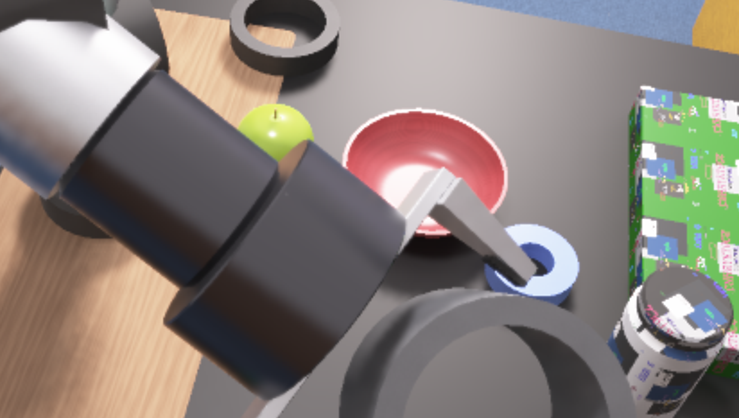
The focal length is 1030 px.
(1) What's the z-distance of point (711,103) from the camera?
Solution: approximately 90.7 cm
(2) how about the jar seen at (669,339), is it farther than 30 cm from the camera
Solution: yes
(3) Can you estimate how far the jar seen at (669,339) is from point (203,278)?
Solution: approximately 39.9 cm
